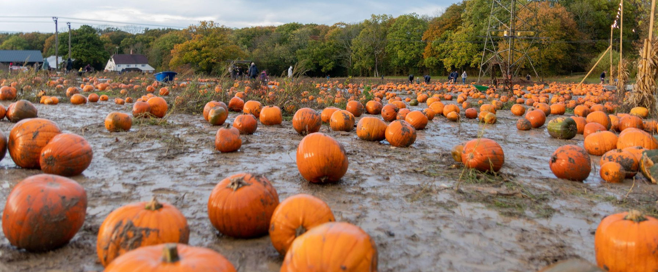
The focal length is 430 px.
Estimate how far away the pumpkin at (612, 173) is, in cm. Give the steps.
Opposite edges: (599, 171), (625, 171)
Real size: about 30.2 cm
Size in the image = 625 - 599 = 26 px
Depth = focal length * real size / size in the image = 430 * 30.2 / 26 = 499.5 cm
